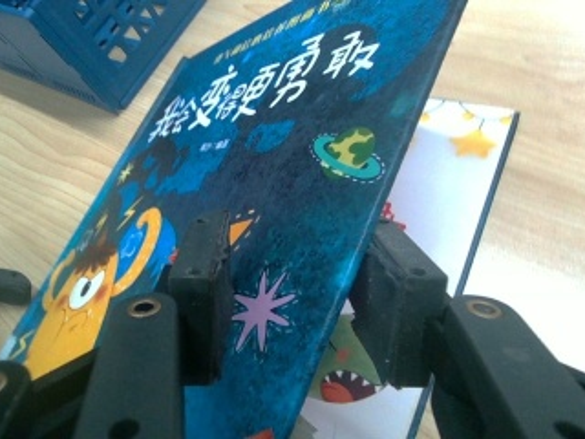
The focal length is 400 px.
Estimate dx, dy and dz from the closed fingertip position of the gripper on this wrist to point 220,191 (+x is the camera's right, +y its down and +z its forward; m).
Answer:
(-0.027, -0.018, 0.046)

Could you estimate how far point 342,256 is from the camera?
0.278 feet

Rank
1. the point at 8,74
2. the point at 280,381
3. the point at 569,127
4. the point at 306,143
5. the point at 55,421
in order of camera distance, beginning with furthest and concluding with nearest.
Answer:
1. the point at 8,74
2. the point at 569,127
3. the point at 306,143
4. the point at 280,381
5. the point at 55,421

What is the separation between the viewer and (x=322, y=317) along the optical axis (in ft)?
0.26

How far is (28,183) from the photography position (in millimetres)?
282

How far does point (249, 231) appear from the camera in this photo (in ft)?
0.39

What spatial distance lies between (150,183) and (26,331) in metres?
0.11

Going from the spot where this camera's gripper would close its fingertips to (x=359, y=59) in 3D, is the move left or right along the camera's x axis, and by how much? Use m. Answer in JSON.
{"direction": "right", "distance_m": 0.024}

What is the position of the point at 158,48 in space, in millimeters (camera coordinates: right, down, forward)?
(-103, -131, 296)

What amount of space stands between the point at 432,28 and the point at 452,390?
87mm

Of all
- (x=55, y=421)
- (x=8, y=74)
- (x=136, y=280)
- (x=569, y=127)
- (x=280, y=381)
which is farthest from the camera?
(x=8, y=74)

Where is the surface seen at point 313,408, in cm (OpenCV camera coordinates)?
(0.9, 8.4, 17.7)

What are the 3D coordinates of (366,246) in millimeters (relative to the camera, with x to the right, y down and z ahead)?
(15, 6, 84)

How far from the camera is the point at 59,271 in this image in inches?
8.88

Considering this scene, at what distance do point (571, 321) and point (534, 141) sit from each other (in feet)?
0.28

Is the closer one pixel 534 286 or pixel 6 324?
pixel 534 286

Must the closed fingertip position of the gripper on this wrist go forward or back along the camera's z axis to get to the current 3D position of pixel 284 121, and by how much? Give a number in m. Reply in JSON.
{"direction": "forward", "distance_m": 0.039}

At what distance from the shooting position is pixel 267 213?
0.12 meters

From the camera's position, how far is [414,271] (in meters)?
0.07

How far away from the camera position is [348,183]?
3.74 inches

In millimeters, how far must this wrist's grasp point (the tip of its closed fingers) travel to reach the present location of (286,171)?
24

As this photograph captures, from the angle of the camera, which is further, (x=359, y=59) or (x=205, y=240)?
(x=359, y=59)

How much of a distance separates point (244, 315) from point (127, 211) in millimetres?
142

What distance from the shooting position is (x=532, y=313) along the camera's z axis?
0.572ft

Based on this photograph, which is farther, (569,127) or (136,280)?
(569,127)

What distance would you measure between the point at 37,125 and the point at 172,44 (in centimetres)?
13.1
